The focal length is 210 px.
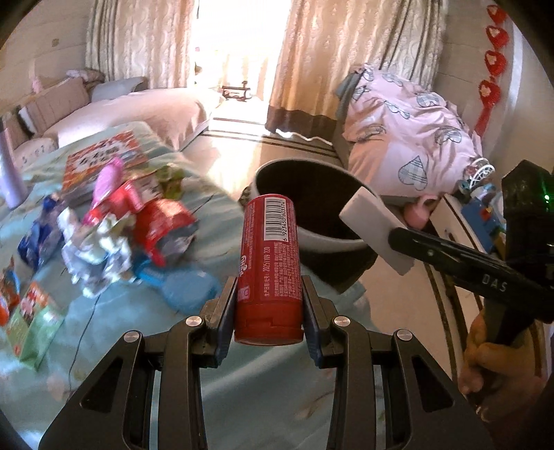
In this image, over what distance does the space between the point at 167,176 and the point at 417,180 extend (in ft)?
3.900

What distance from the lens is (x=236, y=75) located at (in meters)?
2.634

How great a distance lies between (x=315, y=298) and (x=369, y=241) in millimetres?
85

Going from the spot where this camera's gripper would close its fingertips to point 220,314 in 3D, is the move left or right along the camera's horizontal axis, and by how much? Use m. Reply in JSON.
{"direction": "left", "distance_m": 0.020}

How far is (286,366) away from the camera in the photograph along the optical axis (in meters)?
0.148

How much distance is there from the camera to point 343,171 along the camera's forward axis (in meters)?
0.354

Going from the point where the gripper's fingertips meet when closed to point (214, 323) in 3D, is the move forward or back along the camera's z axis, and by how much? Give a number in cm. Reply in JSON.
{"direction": "back", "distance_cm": 5.1}

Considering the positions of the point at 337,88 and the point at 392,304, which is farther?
the point at 337,88

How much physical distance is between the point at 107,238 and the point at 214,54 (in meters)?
3.480

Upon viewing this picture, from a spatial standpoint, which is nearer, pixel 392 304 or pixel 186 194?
pixel 186 194

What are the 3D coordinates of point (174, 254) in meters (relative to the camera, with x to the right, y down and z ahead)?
(-0.094, 0.027, 0.203)

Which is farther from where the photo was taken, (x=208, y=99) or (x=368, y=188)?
(x=208, y=99)

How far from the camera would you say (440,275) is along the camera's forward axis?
0.887 m

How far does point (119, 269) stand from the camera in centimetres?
14.6

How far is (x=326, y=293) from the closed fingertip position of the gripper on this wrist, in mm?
105

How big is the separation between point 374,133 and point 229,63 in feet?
8.835

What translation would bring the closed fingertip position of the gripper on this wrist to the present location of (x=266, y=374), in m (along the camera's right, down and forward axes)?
(0.001, 0.080, 0.009)

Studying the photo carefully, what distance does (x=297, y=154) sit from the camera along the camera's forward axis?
158.2 centimetres

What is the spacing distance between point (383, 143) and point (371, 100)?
45.6 centimetres

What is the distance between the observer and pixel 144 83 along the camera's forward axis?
1.463 metres

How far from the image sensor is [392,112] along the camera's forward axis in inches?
39.85

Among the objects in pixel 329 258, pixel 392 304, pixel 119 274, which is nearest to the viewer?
pixel 119 274

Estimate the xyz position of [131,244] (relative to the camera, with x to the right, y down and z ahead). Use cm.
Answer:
(-13.4, 1.6, 18.2)

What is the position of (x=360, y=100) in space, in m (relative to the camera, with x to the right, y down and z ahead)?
(0.655, -0.886, 1.185)

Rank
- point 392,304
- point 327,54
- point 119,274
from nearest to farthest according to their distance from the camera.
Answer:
1. point 119,274
2. point 392,304
3. point 327,54

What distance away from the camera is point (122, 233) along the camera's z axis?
0.165m

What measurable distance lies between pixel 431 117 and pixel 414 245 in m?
1.463
